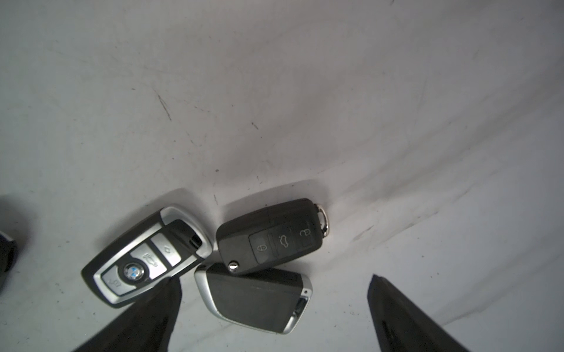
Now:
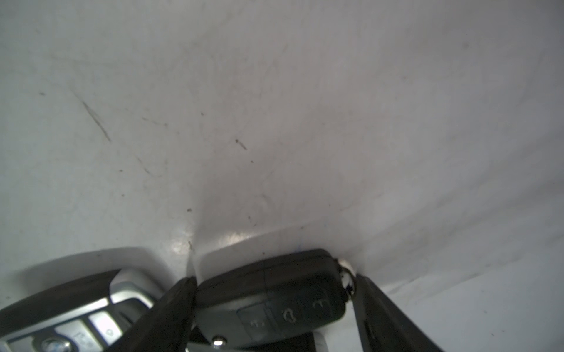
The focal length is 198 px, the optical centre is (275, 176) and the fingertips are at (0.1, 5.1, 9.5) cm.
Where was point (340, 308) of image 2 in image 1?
[318, 238]
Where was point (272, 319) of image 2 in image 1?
[272, 243]
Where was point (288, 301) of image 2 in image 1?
[284, 229]
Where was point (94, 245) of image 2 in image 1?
[145, 196]
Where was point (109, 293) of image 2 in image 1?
[161, 218]
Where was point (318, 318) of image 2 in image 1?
[303, 245]
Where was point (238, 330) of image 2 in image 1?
[248, 254]
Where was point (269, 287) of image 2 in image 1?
[271, 218]
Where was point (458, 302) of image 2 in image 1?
[403, 247]
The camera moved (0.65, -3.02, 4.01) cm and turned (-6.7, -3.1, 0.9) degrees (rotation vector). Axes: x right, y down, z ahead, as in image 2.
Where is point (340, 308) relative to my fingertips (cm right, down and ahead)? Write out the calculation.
Match in image 1: (318, 238)
Lens distortion: small
Corrected for the turn = (318, 238) rotated by (6.7, 3.1, -0.9) degrees = (329, 213)
Disparity in y = 213 - 308 = -95 px
Pixels from centre = 213 - 176 = 37 px
Depth = (focal length × move down - pixels from centre × move ahead) / disparity = (198 × (-3.02) - 37 × 4.01) / (-95) = (-597.96 - 148.37) / (-95) = -746.33 / (-95) = 7.9 cm
Right of the camera ≈ 2.6 cm
Down from the camera ≈ 4.9 cm
From the fingertips = (right, down, depth) - fingertips = (2.6, 4.9, 7.9) - (0.1, 5.1, 9.5) = (2.5, -0.2, -1.6) cm
Between the fingers? maybe
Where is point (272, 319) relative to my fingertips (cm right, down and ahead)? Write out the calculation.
Match in image 1: (272, 243)
Lens distortion: small
Corrected for the turn = (272, 243) rotated by (6.7, 3.1, -0.9) degrees = (283, 218)
Disparity in y = 218 - 319 = -101 px
Pixels from centre = 218 - 176 = 42 px
Depth = (focal length × move down - pixels from centre × move ahead) / disparity = (198 × (-3.02) - 42 × 4.01) / (-101) = (-597.96 - 168.42) / (-101) = -766.38 / (-101) = 7.6 cm
Right of the camera ≈ -0.1 cm
Down from the camera ≈ 5.1 cm
From the fingertips = (right, down, depth) - fingertips = (-0.1, 5.1, 7.6) - (0.1, 5.1, 9.5) = (-0.2, 0.0, -1.9) cm
Between the fingers? yes
